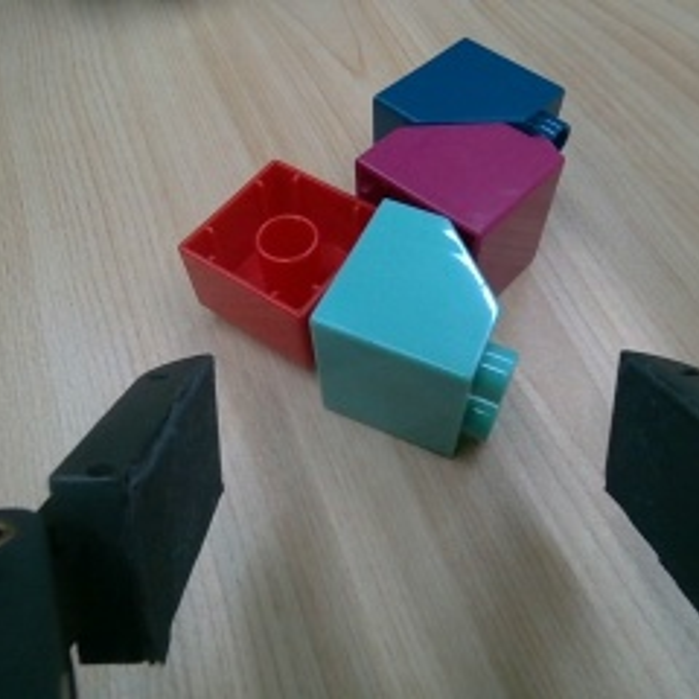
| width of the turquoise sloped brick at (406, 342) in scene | 3.4 cm |
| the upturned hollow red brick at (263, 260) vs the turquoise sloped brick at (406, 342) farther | The upturned hollow red brick |
